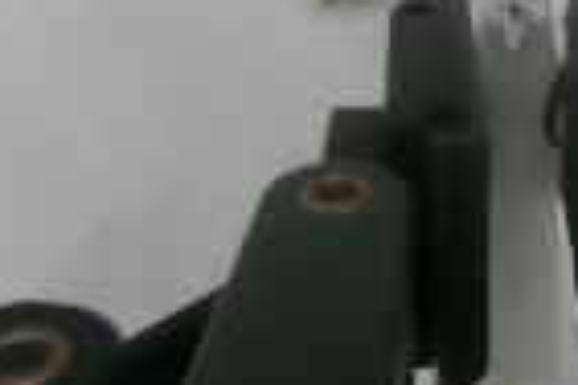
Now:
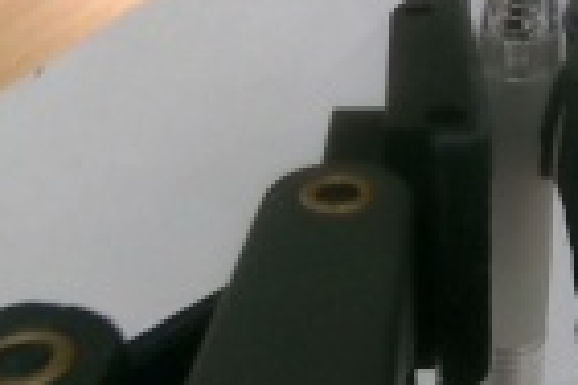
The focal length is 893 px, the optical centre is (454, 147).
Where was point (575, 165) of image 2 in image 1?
on the gripper
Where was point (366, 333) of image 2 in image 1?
on the gripper
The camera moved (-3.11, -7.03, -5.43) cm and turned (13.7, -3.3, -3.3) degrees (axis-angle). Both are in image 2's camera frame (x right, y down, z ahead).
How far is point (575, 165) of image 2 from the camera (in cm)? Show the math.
Match in image 1: it moves with the camera, so can't triangulate
Depth ≈ 9.8 cm
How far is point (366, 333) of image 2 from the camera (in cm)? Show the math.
Match in image 1: it moves with the camera, so can't triangulate
Depth ≈ 6.4 cm
